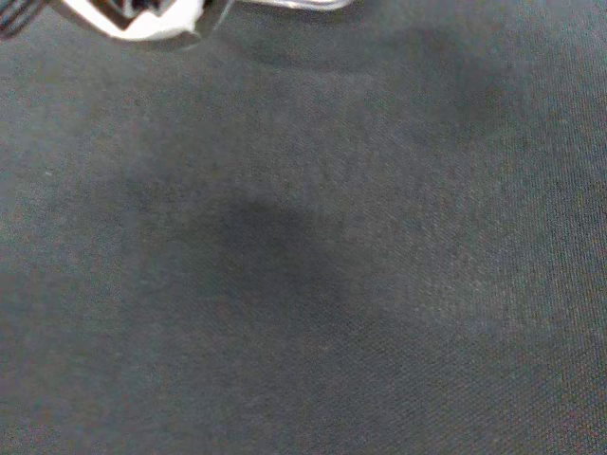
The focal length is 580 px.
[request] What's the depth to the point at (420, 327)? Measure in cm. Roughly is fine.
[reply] 13 cm.
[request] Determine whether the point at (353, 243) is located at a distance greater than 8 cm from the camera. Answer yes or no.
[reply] Yes.
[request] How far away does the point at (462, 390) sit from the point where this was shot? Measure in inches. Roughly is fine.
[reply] 5 in.
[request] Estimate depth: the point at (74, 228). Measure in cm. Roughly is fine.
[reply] 14 cm.
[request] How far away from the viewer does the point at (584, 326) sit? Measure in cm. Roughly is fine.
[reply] 13 cm.
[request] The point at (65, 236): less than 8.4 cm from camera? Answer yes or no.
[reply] No.
